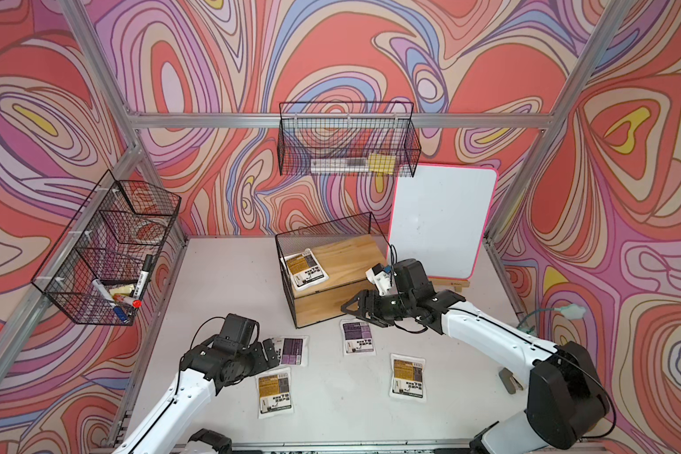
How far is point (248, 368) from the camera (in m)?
0.69
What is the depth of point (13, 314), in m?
0.58
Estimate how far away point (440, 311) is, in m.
0.60
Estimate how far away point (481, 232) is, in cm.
97.0
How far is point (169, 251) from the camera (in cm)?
119.9
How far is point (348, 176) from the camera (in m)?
1.09
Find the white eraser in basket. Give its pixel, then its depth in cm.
(349, 164), 84.1 cm
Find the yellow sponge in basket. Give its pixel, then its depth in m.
(388, 162), 0.926 m
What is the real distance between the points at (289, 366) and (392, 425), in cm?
30.6
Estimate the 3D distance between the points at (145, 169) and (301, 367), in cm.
77.3
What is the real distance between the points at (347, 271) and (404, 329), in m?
0.26
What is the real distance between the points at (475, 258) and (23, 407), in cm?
115.0
